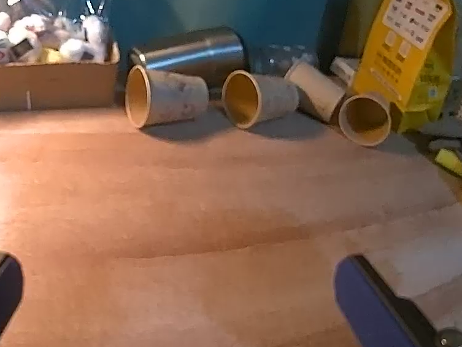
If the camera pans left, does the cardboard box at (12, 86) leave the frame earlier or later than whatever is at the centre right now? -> later
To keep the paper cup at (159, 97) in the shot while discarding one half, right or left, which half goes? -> right
